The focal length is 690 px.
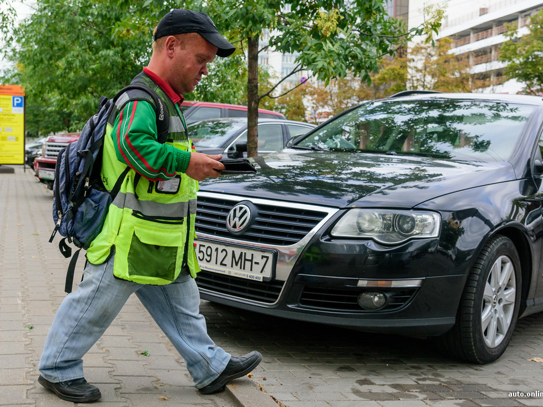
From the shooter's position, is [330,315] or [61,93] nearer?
[330,315]

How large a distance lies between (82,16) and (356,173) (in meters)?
13.5

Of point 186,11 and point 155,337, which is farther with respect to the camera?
point 155,337

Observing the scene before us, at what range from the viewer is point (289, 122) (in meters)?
11.5

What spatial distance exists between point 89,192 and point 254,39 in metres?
6.49

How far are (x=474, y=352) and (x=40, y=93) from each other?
1760 centimetres

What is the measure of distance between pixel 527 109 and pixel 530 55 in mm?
28931

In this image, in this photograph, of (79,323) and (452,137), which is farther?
(452,137)

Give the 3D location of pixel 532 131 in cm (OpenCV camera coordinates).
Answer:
(182, -50, 482)

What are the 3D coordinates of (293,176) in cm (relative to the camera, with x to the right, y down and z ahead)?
(14, -17, 438)

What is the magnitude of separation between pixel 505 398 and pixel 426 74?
32997mm

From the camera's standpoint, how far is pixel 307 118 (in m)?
45.0

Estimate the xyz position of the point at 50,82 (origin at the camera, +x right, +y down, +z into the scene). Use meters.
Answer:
(-5.85, -3.21, 18.29)

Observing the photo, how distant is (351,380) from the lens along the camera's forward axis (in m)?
3.79

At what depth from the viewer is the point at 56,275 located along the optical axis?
21.1 feet

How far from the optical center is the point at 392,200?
3839 millimetres

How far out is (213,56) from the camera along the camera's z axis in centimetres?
301

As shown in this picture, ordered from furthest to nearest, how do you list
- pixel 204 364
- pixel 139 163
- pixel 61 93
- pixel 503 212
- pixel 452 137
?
pixel 61 93
pixel 452 137
pixel 503 212
pixel 204 364
pixel 139 163

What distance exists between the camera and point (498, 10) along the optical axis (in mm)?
65544

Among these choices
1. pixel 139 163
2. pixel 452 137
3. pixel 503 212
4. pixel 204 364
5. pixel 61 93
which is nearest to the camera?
pixel 139 163

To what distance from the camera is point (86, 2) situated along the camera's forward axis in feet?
52.6

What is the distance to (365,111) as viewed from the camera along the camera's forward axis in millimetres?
5865

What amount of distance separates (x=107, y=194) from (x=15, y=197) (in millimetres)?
13034
